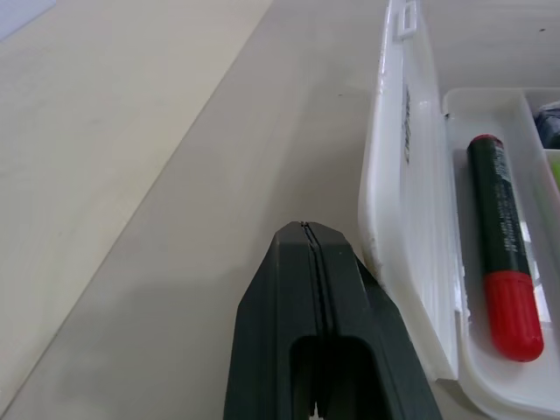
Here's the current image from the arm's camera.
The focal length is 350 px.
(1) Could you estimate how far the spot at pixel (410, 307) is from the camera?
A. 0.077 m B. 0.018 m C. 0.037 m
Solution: A.
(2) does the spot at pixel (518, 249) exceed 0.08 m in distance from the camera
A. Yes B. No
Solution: A.
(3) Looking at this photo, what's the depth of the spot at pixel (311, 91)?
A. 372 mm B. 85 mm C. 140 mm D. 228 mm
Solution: D.
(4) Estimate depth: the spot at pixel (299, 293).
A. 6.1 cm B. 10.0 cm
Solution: A.
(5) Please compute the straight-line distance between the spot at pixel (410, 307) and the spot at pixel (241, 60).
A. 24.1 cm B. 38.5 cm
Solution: A.
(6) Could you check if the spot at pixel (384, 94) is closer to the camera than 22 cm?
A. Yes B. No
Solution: A.
